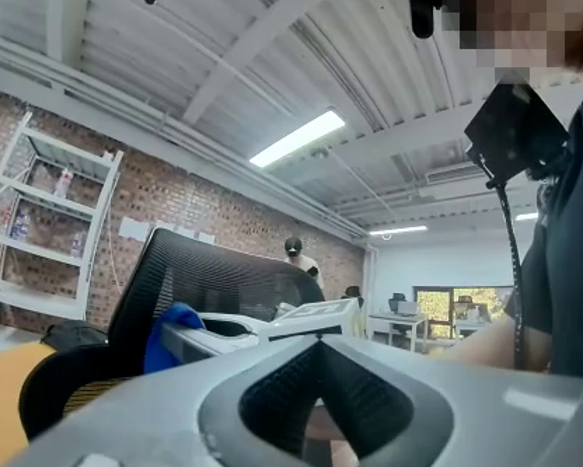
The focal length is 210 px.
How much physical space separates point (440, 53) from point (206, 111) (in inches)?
99.57

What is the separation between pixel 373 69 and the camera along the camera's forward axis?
1.52 metres

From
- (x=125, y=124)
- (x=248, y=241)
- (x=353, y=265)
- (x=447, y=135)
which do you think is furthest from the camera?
(x=353, y=265)

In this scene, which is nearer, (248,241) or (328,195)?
(248,241)

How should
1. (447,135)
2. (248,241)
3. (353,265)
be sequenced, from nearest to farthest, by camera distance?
1. (447,135)
2. (248,241)
3. (353,265)

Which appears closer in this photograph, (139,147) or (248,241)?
(139,147)

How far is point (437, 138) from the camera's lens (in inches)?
70.85

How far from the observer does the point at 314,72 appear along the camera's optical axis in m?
1.68

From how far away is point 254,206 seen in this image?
11.031ft

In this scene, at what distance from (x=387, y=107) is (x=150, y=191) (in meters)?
2.86

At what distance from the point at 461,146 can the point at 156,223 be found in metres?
3.91

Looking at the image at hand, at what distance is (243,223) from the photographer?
3.19 m

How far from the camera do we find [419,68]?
4.502 feet

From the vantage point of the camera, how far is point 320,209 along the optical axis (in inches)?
148.54

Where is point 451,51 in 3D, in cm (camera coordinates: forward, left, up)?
(111.1, -128.7, 152.0)

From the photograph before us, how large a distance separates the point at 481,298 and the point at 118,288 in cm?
591.9

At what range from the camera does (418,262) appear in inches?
171.09

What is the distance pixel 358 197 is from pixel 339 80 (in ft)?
7.79

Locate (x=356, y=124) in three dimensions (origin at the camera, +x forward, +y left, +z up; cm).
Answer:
(222.4, -74.5, 128.6)

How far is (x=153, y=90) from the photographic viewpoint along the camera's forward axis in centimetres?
199.4

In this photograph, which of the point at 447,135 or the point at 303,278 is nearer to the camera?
the point at 303,278

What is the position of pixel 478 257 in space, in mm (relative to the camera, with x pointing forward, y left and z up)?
(3440, -3877, -525)

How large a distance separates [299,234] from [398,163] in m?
2.17
